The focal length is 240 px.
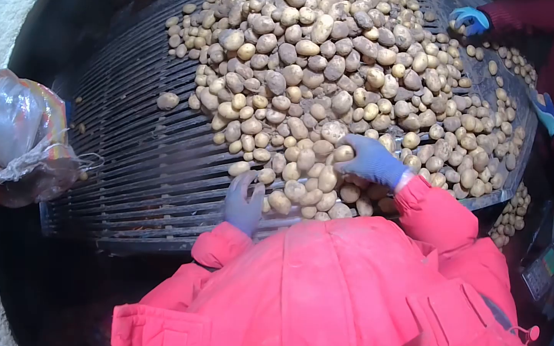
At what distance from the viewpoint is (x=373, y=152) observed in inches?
15.98

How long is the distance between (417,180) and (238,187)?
0.337 metres

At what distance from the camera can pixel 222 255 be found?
380 mm

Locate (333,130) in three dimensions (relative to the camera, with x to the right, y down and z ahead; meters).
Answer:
(0.123, -0.094, 0.500)

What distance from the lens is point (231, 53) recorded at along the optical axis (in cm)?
52.5

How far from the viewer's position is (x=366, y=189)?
0.512 m

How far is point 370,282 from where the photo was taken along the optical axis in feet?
0.571

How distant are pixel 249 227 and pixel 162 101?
0.482 m

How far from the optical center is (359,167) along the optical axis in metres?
0.413

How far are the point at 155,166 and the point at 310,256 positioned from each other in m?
0.619

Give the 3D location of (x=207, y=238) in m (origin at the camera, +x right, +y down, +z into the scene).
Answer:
(-0.128, 0.121, 0.409)

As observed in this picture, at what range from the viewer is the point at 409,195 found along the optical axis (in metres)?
0.344

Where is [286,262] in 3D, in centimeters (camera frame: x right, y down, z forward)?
(0.9, 8.8, 22.2)

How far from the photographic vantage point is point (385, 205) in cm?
50.2

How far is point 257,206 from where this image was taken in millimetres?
451

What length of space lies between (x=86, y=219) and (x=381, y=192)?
111.5 centimetres

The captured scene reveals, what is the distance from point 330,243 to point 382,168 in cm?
20.9
